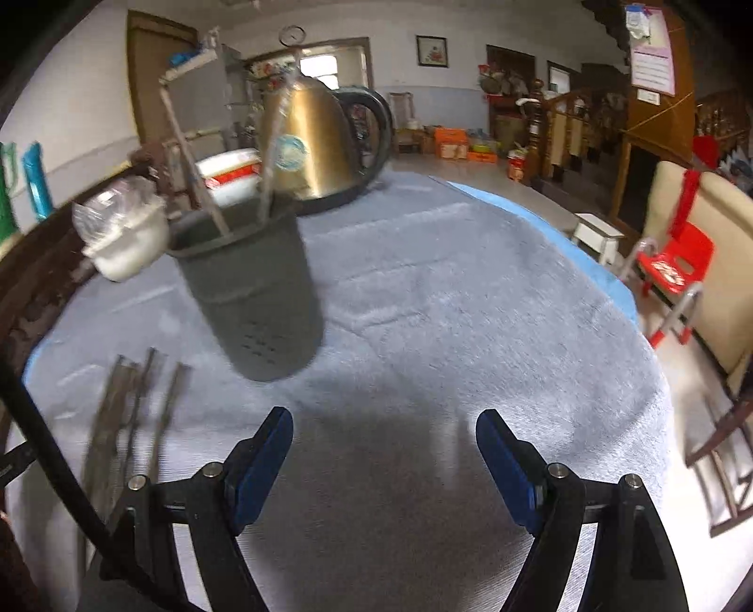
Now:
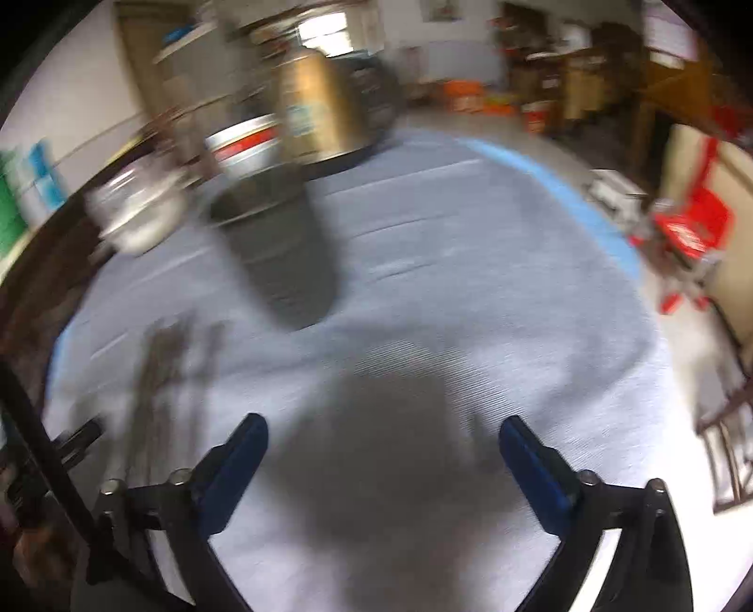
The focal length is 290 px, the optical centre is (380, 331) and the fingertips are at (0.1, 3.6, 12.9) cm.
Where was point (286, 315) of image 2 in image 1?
[259, 364]
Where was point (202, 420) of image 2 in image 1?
[159, 474]
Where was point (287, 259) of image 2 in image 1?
[262, 300]
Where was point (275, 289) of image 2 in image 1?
[249, 333]
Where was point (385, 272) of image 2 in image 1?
[372, 320]
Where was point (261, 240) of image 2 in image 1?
[235, 275]
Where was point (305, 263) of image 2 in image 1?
[283, 307]
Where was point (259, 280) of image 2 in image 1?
[232, 321]
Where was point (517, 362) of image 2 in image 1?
[518, 420]
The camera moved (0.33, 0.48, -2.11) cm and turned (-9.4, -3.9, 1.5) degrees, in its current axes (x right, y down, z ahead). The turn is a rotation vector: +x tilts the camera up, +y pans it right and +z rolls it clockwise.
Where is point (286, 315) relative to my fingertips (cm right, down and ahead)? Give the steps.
Match in image 1: (259, 364)
Lens distortion: small
Corrected for the turn = (259, 364) rotated by (9.4, 3.9, -1.5) degrees = (282, 319)
Parallax in x = 282 - 286 = -4 px, too small to triangulate
Depth by eye ≈ 19.5 cm
Right of the camera ≈ -6.6 cm
Down from the camera ≈ -1.1 cm
Offset = (right, down, depth) - fingertips = (-6.6, -1.1, 19.5) - (0.1, 3.6, 12.9) = (-6.7, -4.7, 6.6) cm
Between the fingers? no
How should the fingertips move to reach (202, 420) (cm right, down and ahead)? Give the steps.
Match in image 1: (159, 474)
Lens distortion: too large to triangulate
Depth by eye ≈ 17.1 cm
Right of the camera ≈ -12.7 cm
Down from the camera ≈ 6.3 cm
Offset = (right, down, depth) - fingertips = (-12.7, 6.3, 17.1) - (0.1, 3.6, 12.9) = (-12.8, 2.7, 4.2) cm
Between the fingers? no
